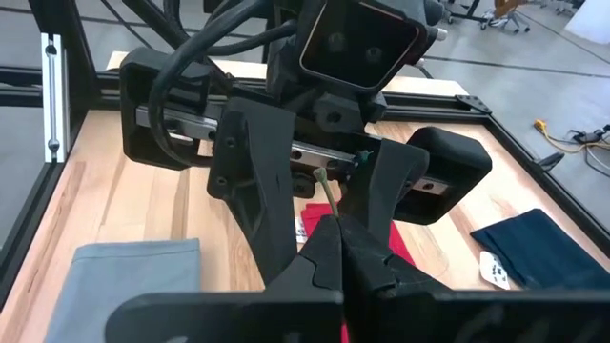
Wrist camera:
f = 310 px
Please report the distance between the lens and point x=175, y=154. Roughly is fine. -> About 16 cm from the camera.
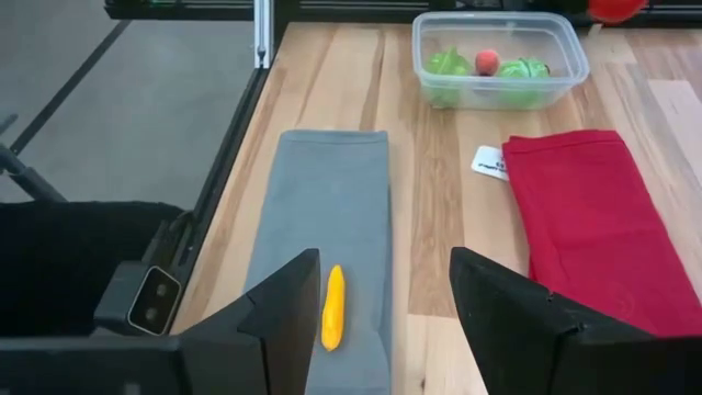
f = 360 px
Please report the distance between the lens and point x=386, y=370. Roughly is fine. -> About 25 cm from the camera.
